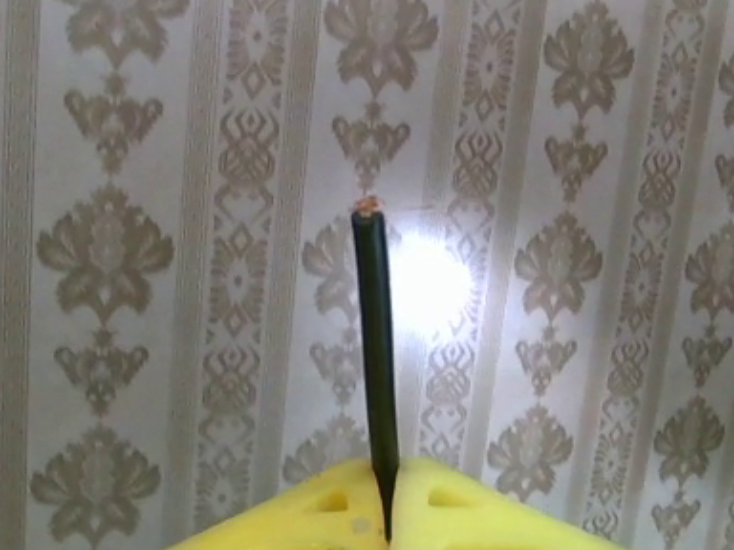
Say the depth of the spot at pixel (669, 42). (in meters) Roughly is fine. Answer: ~0.48 meters
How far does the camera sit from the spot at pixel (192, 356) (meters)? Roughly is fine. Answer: ~0.43 meters
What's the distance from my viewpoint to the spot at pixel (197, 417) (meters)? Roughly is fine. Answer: ~0.44 meters
